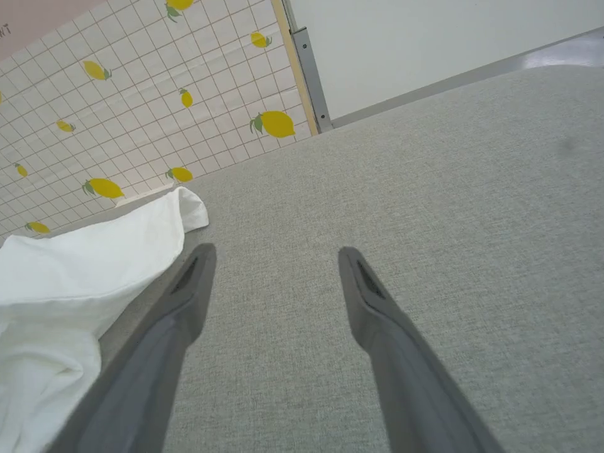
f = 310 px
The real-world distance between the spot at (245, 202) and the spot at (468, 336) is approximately 9 in.
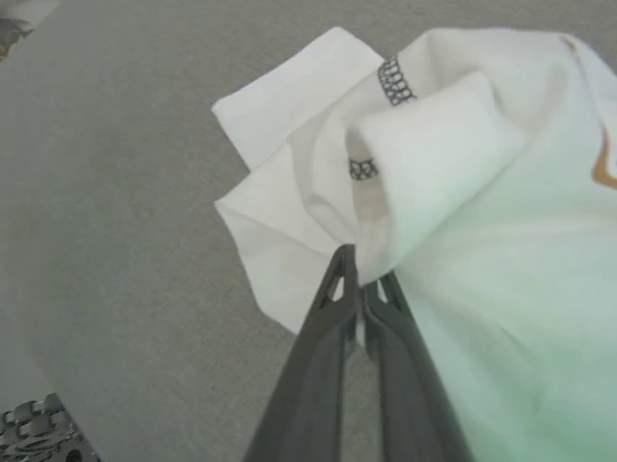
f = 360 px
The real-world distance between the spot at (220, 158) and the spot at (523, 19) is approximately 7 in.
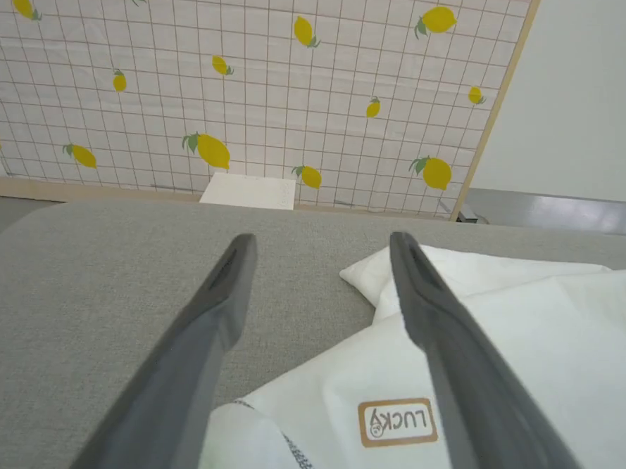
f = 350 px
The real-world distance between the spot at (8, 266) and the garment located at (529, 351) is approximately 17 in.
